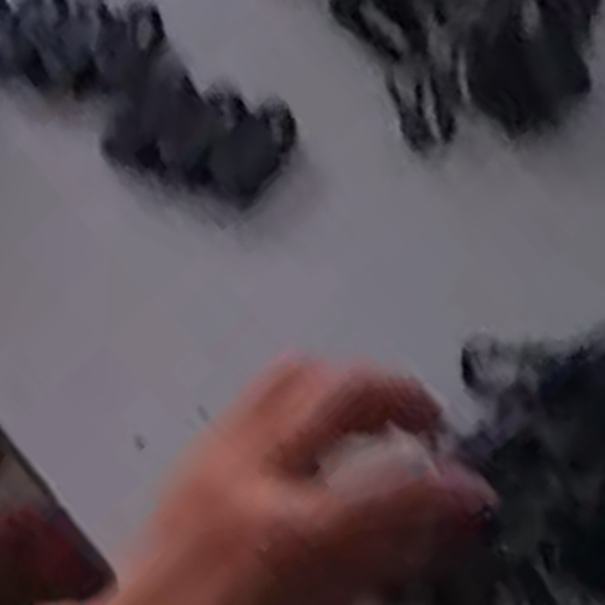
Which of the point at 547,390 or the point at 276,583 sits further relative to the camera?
the point at 547,390

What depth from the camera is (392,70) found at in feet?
1.860

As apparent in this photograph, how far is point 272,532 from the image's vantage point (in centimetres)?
35.9

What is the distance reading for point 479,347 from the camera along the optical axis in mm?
479

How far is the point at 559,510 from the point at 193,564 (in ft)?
0.495

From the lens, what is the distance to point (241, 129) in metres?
0.536

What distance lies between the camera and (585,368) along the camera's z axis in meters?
0.476

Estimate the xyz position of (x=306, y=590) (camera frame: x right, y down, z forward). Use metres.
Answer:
(0.001, 0.086, 0.363)

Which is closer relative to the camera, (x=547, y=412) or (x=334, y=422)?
(x=334, y=422)

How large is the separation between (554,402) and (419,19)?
8.24 inches

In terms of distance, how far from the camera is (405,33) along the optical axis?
58.2cm

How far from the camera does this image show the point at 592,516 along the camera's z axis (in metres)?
0.443

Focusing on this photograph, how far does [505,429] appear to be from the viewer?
459 millimetres

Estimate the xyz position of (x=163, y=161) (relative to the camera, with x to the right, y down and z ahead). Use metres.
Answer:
(-0.058, -0.059, 0.524)

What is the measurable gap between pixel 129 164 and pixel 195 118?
1.43 inches

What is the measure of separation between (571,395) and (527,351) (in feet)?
0.081

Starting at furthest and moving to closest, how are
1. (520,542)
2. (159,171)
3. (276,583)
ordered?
(159,171) → (520,542) → (276,583)

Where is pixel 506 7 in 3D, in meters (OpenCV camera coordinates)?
(0.094, -0.135, 0.589)

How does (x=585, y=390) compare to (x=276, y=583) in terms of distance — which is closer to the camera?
(x=276, y=583)

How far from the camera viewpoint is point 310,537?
1.181 feet

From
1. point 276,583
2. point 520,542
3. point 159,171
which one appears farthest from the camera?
point 159,171

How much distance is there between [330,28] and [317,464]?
0.277 m
